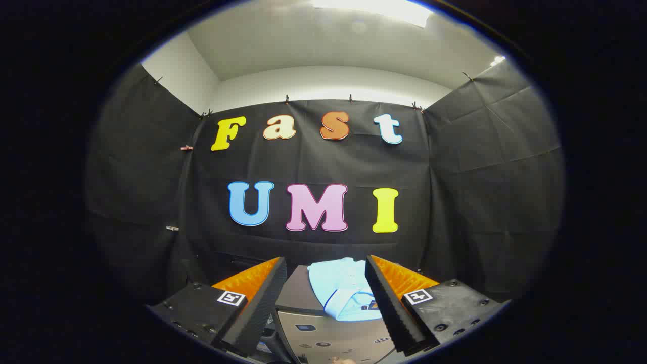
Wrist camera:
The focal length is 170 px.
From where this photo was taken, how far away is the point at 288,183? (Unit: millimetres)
965 millimetres, roughly.
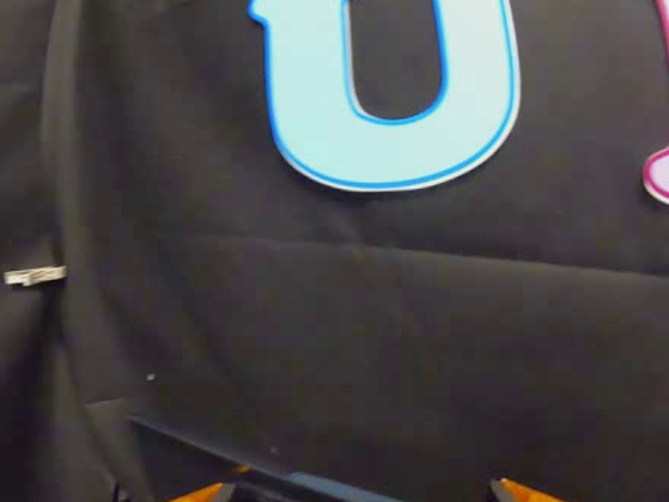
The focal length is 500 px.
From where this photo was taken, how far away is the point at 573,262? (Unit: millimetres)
402 millimetres, roughly.
